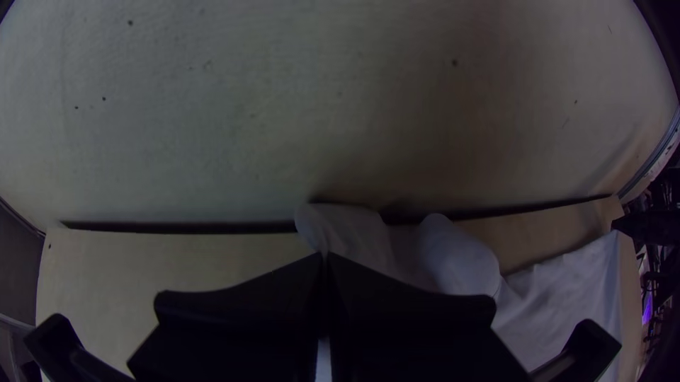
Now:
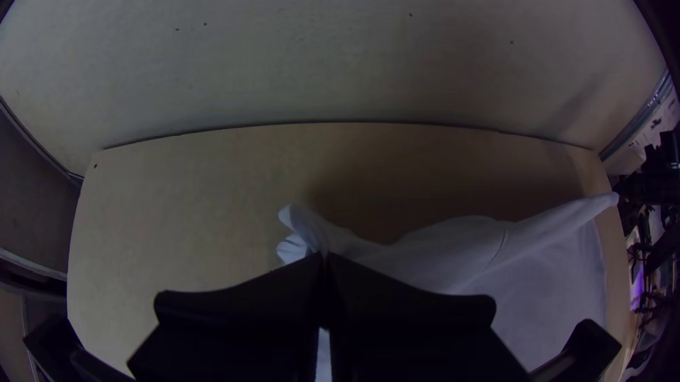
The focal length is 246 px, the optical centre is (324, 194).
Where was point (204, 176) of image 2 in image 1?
[147, 299]
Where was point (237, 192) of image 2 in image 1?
hidden
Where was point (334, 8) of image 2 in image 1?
[307, 45]
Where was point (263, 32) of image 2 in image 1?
[183, 101]
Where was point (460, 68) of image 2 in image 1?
[510, 141]
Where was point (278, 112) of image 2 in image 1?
[237, 209]
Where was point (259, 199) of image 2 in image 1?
hidden
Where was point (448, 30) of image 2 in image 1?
[507, 86]
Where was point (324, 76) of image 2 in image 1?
[299, 165]
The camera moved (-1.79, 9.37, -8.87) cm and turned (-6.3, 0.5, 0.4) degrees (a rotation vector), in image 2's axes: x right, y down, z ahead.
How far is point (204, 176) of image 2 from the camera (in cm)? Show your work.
In image 1: (147, 299)
Lens distortion: too large to triangulate
Depth ≈ 25.0 cm
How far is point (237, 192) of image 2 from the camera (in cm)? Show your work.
In image 1: hidden, so can't triangulate
Depth ≈ 24.5 cm
